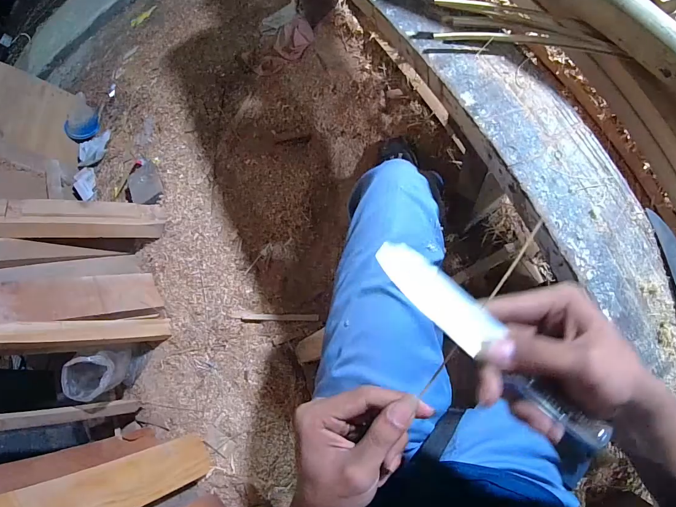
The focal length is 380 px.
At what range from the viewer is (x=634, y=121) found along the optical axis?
37.5 centimetres

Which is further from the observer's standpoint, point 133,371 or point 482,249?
point 133,371

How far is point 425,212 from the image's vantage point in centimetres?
44.7

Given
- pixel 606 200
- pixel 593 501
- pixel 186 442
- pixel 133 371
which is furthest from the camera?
pixel 133 371

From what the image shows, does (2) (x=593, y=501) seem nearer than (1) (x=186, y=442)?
Yes

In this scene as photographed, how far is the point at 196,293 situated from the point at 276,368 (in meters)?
0.313

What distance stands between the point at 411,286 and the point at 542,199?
234 millimetres

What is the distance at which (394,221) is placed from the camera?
434 millimetres

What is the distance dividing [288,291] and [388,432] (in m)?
0.752

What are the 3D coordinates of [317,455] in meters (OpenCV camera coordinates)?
(-0.017, 0.135, 0.227)

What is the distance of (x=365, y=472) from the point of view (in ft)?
0.704

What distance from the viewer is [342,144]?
1058 mm

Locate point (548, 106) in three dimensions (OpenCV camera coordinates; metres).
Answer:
(0.243, -0.181, 0.373)

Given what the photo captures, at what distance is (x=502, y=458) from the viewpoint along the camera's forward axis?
0.362 meters

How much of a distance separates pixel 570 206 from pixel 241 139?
103.5 cm

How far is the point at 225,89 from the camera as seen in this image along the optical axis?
1.233 metres

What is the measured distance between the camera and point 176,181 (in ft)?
3.726

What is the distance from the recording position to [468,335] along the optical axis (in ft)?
0.675

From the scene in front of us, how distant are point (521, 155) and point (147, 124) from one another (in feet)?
4.598

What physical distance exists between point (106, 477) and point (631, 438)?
878 millimetres

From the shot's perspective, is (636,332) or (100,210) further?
(100,210)

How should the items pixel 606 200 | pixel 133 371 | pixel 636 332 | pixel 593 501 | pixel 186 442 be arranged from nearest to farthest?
pixel 636 332 < pixel 606 200 < pixel 593 501 < pixel 186 442 < pixel 133 371

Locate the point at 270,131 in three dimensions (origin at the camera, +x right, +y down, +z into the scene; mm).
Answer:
(-217, -381, 1128)
